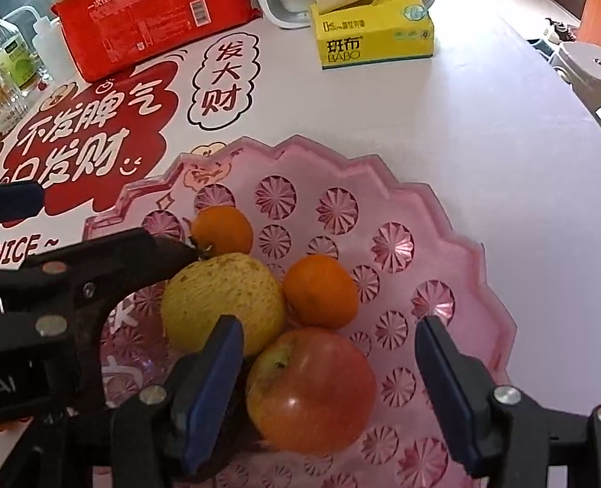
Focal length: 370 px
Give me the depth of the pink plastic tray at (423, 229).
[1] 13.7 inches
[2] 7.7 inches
[2]
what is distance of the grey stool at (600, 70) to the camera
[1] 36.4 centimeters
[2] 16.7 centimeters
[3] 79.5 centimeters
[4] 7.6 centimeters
[3]
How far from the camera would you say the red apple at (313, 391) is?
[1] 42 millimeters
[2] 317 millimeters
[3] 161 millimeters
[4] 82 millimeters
[3]
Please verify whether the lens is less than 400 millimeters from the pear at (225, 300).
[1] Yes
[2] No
[1]
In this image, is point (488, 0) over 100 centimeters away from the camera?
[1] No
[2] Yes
[2]
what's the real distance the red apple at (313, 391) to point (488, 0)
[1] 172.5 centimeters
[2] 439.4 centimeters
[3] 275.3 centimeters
[3]
